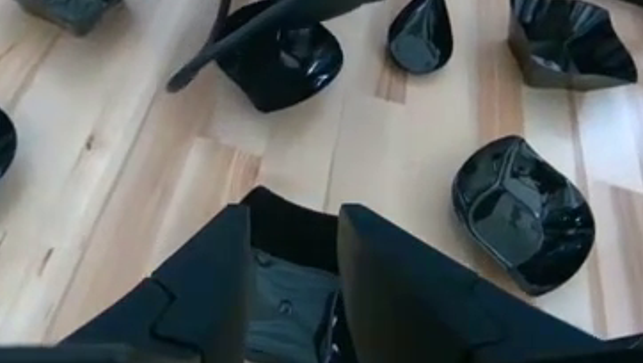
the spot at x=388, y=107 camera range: 16.2 inches.
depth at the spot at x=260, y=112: 14.9 inches.
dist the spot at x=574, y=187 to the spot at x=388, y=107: 5.0 inches.
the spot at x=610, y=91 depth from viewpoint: 19.0 inches.
